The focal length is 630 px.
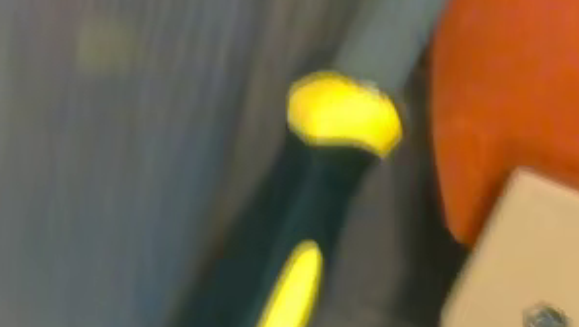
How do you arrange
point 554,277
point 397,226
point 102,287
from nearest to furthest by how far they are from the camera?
1. point 554,277
2. point 397,226
3. point 102,287

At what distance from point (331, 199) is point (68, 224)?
0.090 m

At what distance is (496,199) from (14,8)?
0.448ft

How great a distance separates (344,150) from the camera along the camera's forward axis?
0.419 ft

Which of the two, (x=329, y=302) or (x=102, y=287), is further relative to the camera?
(x=102, y=287)

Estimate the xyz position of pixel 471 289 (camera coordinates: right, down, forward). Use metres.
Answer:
(0.035, 0.024, 0.123)

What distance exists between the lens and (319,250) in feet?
0.428

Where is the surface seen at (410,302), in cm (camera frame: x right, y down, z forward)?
(2.8, 3.2, 14.6)

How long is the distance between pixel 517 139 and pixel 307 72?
4.7 cm

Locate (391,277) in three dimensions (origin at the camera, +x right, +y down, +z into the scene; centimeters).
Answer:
(2.3, 2.6, 14.6)

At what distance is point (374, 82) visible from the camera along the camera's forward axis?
0.133 metres

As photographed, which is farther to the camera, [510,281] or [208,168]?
[208,168]

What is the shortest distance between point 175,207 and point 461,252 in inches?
2.86

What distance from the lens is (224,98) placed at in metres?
0.156

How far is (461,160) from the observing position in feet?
0.427

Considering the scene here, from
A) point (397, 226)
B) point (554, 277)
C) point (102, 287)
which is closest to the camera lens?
point (554, 277)

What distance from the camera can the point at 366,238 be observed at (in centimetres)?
14.6

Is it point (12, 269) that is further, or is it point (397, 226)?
point (12, 269)

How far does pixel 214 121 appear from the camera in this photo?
15.8 centimetres

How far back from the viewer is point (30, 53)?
17.6cm

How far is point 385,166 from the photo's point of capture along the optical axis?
0.144m

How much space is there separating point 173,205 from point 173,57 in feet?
0.125
